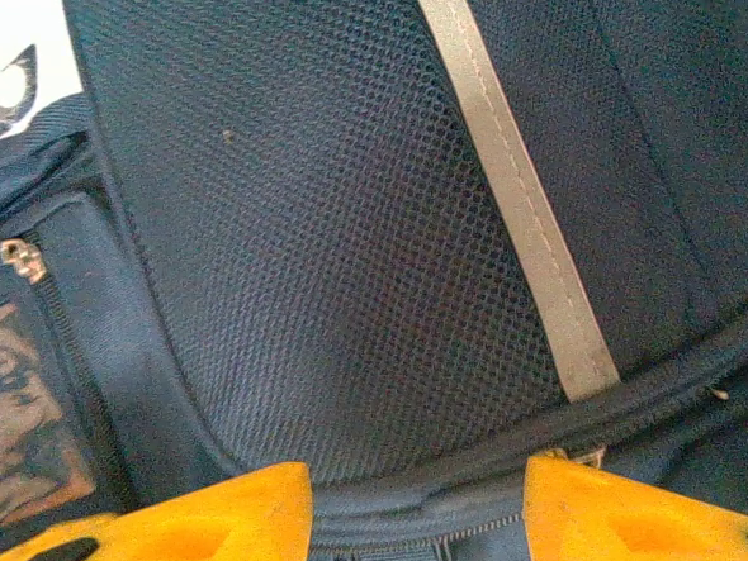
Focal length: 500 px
(1) If the strap @ (x=500, y=131) got shoved away from the zip slider @ (x=23, y=253), would it move to the right from the camera's view?
Solution: Yes.
(2) Ignoring the half of the frame that the strap @ (x=500, y=131) is missing from, which half remains to look at, right or left?
Solution: Right.
(3) Which of the zip slider @ (x=23, y=253) or the strap @ (x=500, y=131) could a straight wire from the camera reach using the shorter length?
Solution: The strap.
(4) Would `dist(the zip slider @ (x=23, y=253)) > dist(the strap @ (x=500, y=131))` evaluate to true, with dist measured from the camera?
Solution: Yes.
